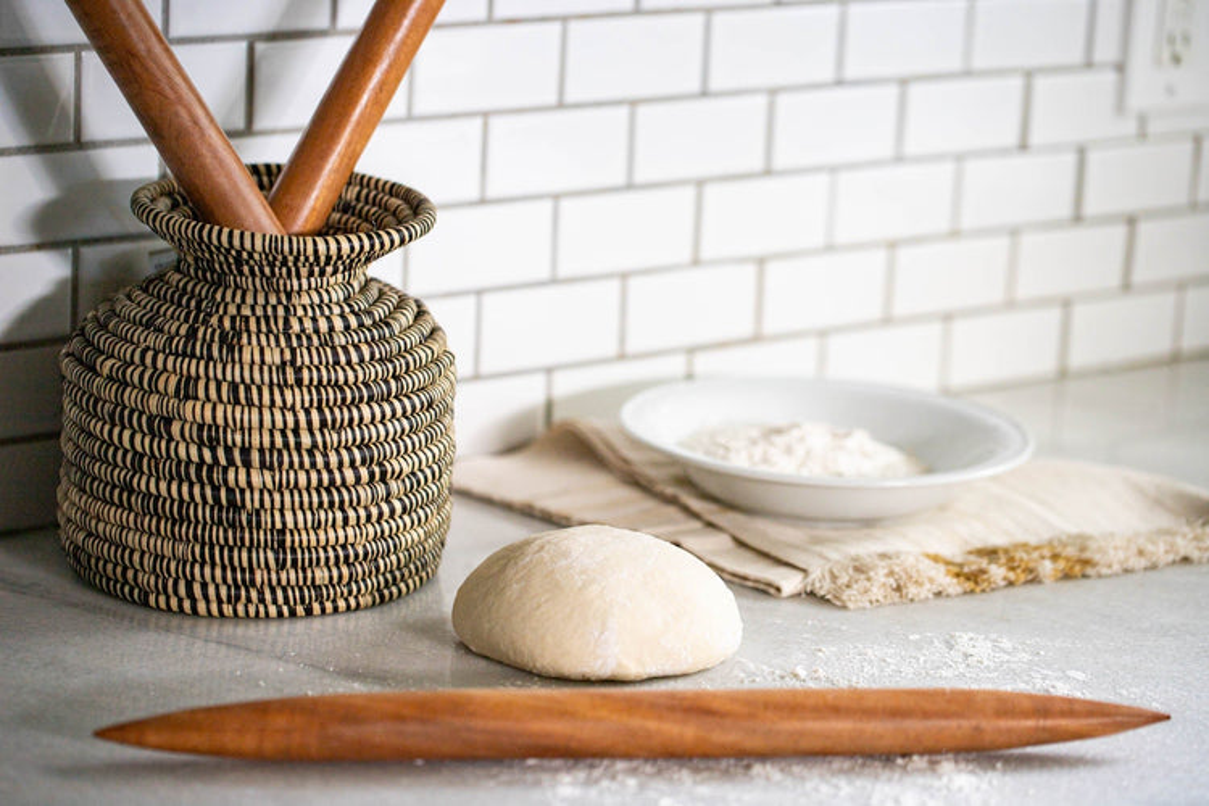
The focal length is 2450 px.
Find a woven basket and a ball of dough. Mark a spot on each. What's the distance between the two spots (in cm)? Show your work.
Woven basket: at (261, 419), depth ~ 129.9 cm
Ball of dough: at (598, 606), depth ~ 127.7 cm
Gap across the image ~ 20.3 cm
Depth gap = 129.9 - 127.7 = 2.2 cm
Distance = sqrt(gap across the image**2 + depth gap**2) = sqrt(20.3**2 + 2.2**2) = 20.4 cm
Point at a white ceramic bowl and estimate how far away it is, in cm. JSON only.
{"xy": [834, 403], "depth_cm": 169.1}
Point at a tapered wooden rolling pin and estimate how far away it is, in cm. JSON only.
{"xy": [629, 721], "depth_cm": 118.4}
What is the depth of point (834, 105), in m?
1.766
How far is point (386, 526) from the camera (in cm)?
135.1
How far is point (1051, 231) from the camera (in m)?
1.931
